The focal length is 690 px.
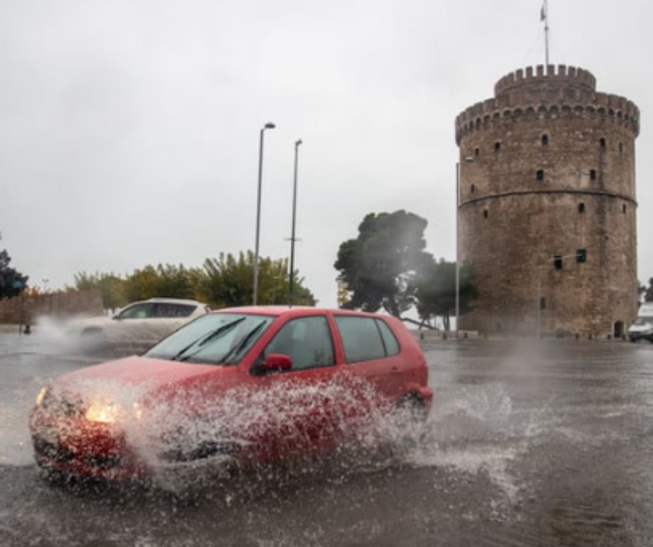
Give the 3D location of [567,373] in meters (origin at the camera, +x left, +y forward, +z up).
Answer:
(-5.85, 16.88, -2.43)

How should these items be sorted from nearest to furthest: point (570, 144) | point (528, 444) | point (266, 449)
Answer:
1. point (266, 449)
2. point (528, 444)
3. point (570, 144)

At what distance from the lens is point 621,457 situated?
22.3ft

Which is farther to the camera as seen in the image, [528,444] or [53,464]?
[528,444]

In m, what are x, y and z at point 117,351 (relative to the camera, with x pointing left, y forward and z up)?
(5.69, 18.92, -2.12)

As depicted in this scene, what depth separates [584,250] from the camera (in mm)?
54812

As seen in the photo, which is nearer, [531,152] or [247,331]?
[247,331]

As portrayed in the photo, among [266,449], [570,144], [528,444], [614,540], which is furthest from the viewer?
[570,144]

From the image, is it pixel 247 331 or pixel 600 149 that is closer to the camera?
pixel 247 331

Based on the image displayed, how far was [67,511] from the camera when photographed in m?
4.52

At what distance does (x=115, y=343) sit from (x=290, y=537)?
1586 centimetres

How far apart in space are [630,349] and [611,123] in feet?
96.9

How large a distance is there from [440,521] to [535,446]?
3.13 m

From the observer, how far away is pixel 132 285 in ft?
204

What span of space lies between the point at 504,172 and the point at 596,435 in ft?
170

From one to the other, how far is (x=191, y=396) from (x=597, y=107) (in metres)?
57.5

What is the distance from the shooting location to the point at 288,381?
5.53m

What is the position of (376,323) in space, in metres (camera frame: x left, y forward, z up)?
(-0.51, 7.00, -0.50)

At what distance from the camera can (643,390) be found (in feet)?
43.1

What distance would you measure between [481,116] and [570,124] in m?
7.29

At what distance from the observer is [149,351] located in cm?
624

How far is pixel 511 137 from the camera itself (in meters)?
56.9

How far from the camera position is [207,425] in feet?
16.0
